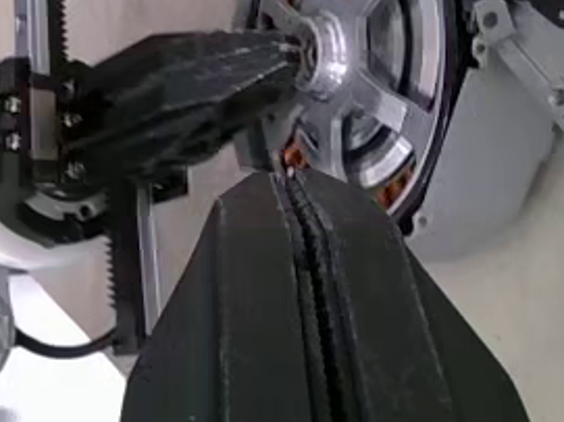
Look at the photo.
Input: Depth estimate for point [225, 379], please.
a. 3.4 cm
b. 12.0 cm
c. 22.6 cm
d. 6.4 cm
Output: d
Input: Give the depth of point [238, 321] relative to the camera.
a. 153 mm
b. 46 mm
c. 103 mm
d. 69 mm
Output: d
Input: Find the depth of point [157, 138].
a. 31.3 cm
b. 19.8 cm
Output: b
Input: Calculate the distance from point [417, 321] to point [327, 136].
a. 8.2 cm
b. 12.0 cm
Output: b
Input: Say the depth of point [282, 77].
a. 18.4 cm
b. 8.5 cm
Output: a
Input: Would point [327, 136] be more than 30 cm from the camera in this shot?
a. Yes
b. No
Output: b
